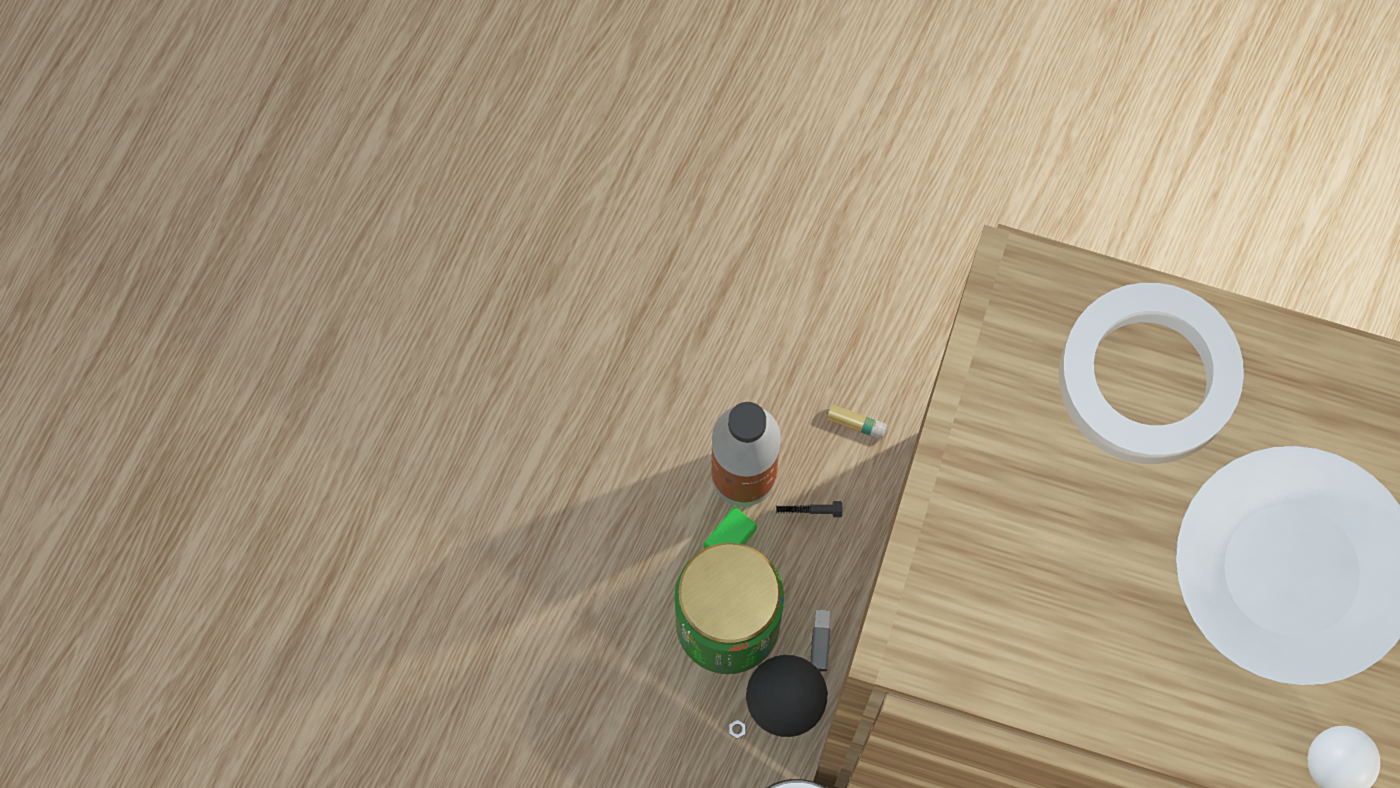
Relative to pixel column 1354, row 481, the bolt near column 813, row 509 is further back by 0.54m.
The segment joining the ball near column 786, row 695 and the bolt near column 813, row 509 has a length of 0.18m.
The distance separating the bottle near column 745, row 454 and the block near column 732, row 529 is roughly 0.12m.
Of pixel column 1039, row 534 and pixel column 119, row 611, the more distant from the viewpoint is pixel column 119, row 611.
